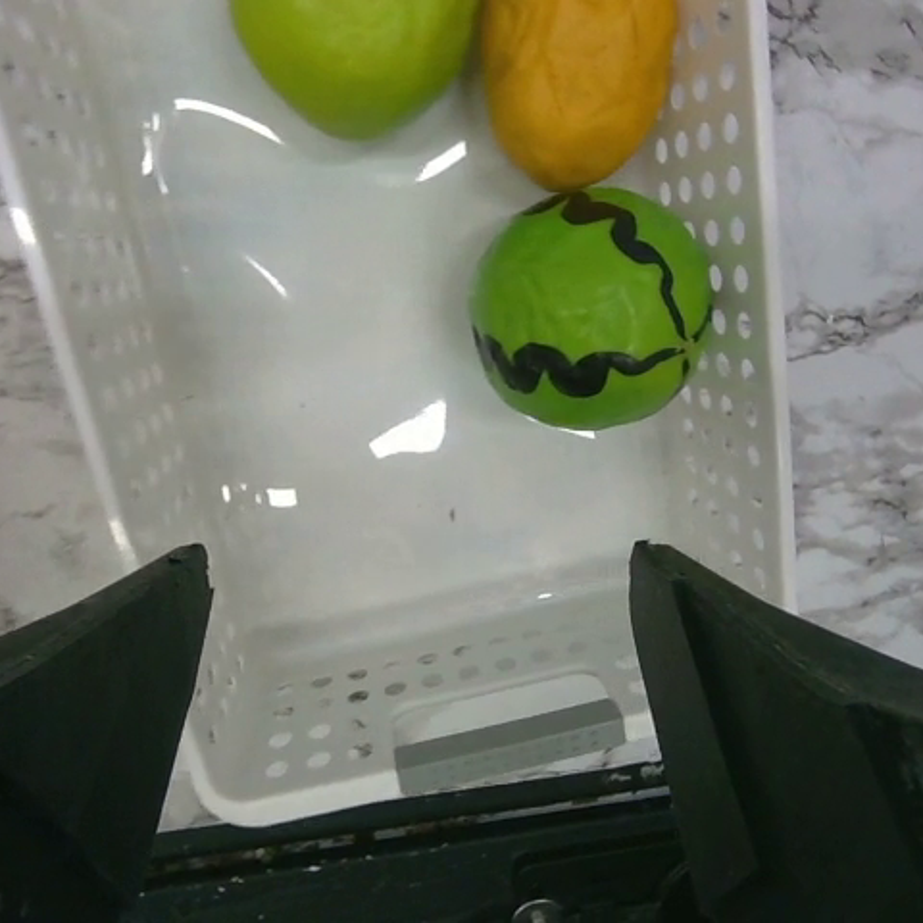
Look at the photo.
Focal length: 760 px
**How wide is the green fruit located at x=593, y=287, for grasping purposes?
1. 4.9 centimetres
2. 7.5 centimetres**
2.

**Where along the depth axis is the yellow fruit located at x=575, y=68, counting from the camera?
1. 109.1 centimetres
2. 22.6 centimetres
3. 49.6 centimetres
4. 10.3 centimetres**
2.

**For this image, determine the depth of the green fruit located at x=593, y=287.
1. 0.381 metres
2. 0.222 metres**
2.

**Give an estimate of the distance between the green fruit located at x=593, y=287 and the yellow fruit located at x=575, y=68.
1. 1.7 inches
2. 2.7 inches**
2.

